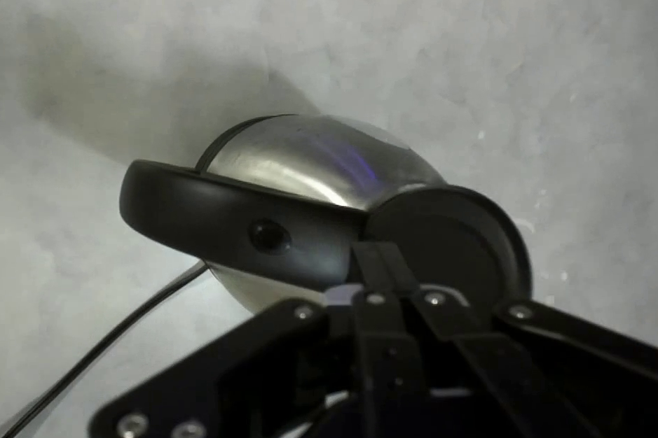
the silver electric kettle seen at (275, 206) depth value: 22.3 cm
